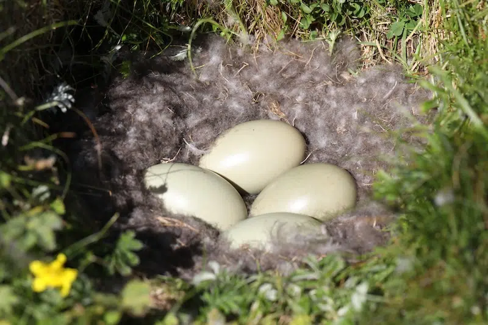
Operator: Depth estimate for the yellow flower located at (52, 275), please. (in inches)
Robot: ~14.6 inches.
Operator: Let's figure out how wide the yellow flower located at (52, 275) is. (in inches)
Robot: ~0.9 inches.
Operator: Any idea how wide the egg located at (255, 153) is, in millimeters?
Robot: ~50 millimeters.
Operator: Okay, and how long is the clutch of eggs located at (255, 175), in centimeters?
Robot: ~14.4 centimeters.
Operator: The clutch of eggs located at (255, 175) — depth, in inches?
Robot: ~21.2 inches.
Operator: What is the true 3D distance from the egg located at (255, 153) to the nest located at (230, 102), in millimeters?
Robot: ~66 millimeters.
